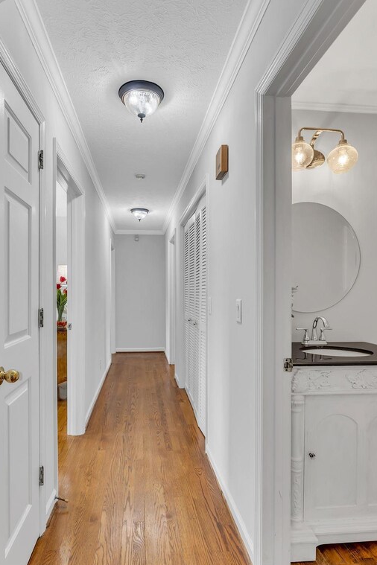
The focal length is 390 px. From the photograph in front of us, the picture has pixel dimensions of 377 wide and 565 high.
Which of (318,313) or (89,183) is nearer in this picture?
(318,313)

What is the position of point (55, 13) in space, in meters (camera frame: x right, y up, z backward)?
(-0.57, 1.15, -1.71)

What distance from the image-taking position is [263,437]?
1.55 m

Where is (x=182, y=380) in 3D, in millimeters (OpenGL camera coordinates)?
(-72, -1217, -4795)

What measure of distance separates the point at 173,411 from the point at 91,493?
65.6 inches

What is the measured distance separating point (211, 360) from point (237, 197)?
125 cm

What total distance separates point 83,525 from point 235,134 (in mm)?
2165

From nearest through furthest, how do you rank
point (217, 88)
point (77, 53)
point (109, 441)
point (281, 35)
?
point (281, 35) < point (77, 53) < point (217, 88) < point (109, 441)

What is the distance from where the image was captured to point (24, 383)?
1610mm

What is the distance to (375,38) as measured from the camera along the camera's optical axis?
78.3 inches

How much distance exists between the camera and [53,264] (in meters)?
2.11

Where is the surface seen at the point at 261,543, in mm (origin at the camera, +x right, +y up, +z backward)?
(292, -1048, -1527)

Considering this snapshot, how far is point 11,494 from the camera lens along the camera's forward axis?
4.60 feet

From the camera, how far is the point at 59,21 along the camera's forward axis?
1.76m

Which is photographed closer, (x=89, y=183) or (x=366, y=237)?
(x=366, y=237)

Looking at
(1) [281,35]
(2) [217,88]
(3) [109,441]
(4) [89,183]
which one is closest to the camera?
(1) [281,35]

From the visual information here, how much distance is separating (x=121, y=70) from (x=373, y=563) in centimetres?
269

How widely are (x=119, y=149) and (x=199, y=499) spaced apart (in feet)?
8.93

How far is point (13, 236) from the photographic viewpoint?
148 centimetres

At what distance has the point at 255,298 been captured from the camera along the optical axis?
1647mm

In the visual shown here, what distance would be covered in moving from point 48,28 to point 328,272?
2.03 metres

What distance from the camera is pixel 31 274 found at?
1.72 metres

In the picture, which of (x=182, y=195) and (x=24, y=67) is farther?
(x=182, y=195)
